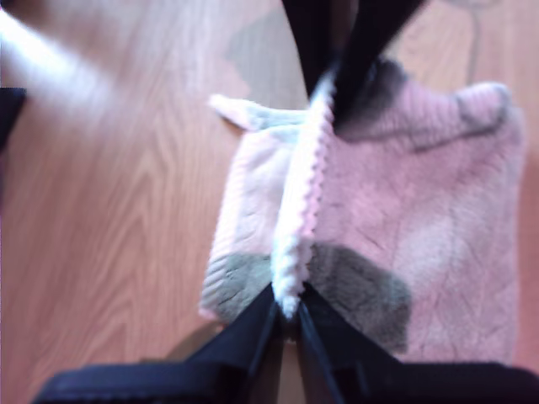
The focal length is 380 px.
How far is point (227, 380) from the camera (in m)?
0.06
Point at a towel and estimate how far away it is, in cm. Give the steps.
Location: (422, 185)
Edge pixels: (222, 203), (516, 215)
Span in pixels = √((516 - 222)² + (215 - 203)²) = 294 px
Real span ≈ 15.7 cm
Distance from the camera = focal length × real span / span in pixels = 380 × 15.7 / 294 = 20.3 cm
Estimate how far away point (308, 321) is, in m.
0.10
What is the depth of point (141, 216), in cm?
26.5
